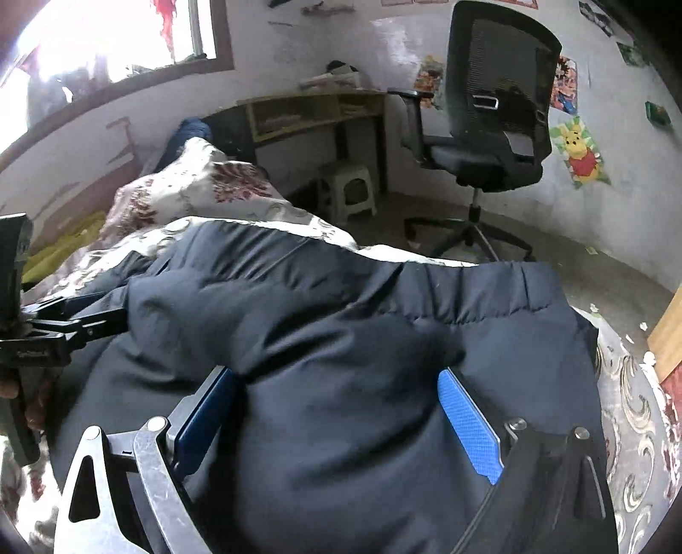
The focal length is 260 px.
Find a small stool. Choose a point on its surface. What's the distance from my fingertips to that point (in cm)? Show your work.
Where the fingertips would meet: pixel (339, 368), depth ≈ 12.9 cm
Small stool: pixel (337, 174), depth ≈ 126.3 cm
Ahead = object depth - fingertip depth = 126.3 - 12.9 = 113.4 cm
Right of the fingertips ≈ 0.0 cm
Down from the fingertips ≈ -67.7 cm
Distance = √(ahead² + right² + down²) = √(113.4² + 0.0² + (-67.7)²) = 132.1 cm
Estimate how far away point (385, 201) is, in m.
1.575
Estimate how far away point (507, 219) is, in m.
1.307
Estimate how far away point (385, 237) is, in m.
1.256
